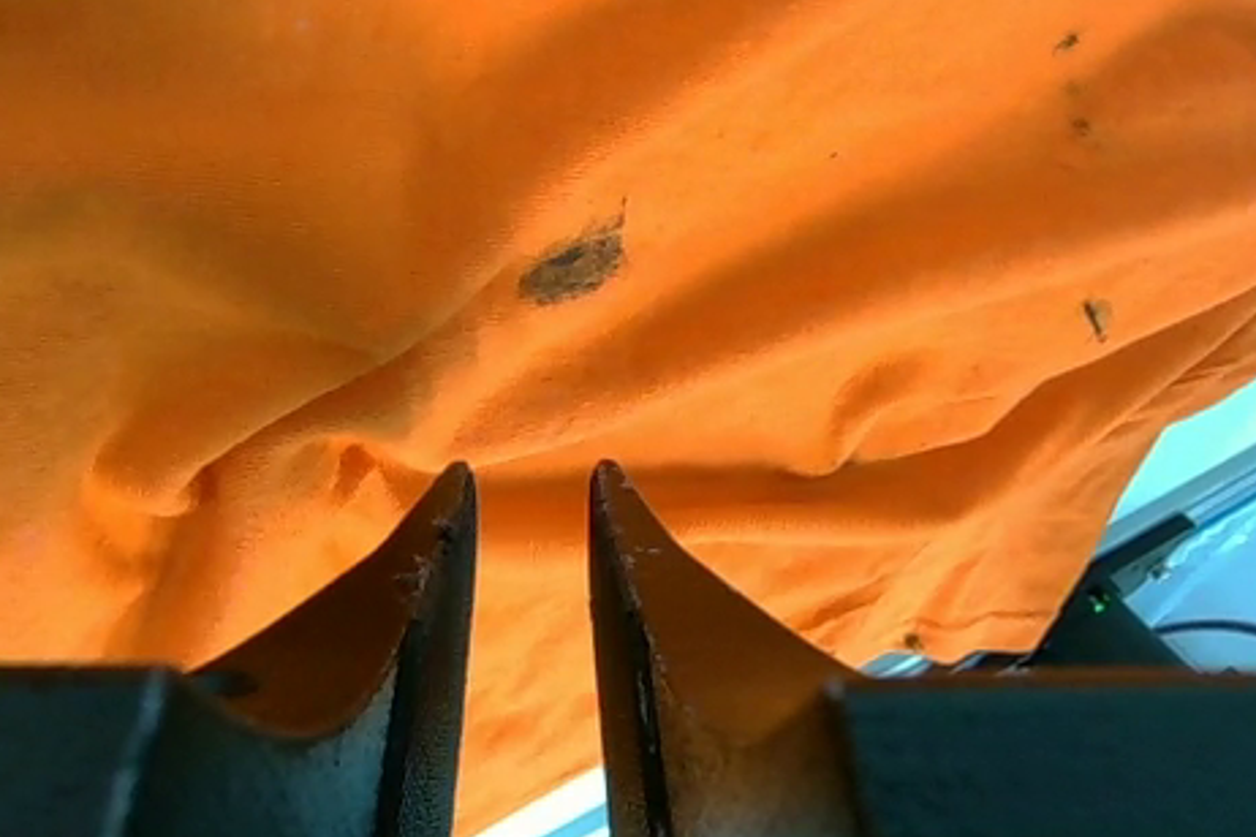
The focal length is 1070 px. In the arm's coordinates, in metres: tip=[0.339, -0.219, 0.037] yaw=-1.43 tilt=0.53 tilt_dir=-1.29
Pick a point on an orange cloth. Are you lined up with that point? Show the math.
Orange cloth: at (224, 115)
Where the gripper would land: (461, 389)
Gap right in the image: about -0.024 m
Gap up in the image: about 0.057 m
Image right, in the arm's axes = (cos(yaw), sin(yaw)) = (cos(-1.43), sin(-1.43)) = (0.140, -0.990)
Image up, in the arm's axes = (-sin(yaw), cos(yaw)) = (0.990, 0.140)
Move = gap right * image right + gap up * image up = -0.024 * (0.140, -0.990) + 0.057 * (0.990, 0.140) = (0.053, 0.032) m
Target = tip + move = (0.339, -0.219) + (0.053, 0.032) = (0.392, -0.187) m
Distance to move = sqrt(0.053^2 + 0.032^2) = 0.062 m
Lined up (within 0.02 m)? 0.062 >= 0.02, so no
